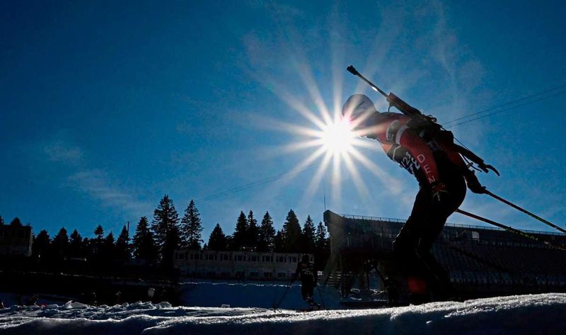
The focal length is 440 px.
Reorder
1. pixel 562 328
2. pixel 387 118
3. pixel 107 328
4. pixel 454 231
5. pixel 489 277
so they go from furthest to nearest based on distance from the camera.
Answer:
pixel 454 231
pixel 489 277
pixel 387 118
pixel 107 328
pixel 562 328

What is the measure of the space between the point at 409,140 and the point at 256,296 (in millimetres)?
21143

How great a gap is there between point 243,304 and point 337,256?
1036cm

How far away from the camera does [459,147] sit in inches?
189

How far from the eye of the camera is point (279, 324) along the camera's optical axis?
187 centimetres

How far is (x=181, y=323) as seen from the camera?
6.59 ft

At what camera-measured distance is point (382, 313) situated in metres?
1.88

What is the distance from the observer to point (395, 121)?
4824 mm

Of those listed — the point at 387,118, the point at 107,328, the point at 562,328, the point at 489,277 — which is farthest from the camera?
the point at 489,277

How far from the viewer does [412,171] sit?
4.71 metres

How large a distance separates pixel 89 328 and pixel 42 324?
229mm

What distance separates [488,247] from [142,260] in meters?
41.8

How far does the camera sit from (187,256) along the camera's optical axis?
49.5 m

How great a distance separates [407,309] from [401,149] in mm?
2992

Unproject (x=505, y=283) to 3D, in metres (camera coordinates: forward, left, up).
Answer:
(35.38, -17.81, -9.29)

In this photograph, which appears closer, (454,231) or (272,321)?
(272,321)

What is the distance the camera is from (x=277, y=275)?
170 feet

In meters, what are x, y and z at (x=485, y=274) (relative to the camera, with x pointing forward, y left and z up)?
(36.25, -16.62, -8.76)

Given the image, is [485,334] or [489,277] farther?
[489,277]

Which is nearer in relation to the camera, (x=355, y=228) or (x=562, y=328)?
(x=562, y=328)

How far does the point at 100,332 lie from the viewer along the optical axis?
205 cm

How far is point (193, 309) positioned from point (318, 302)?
18.3 meters

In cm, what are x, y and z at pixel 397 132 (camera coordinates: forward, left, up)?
(476, -123, 38)
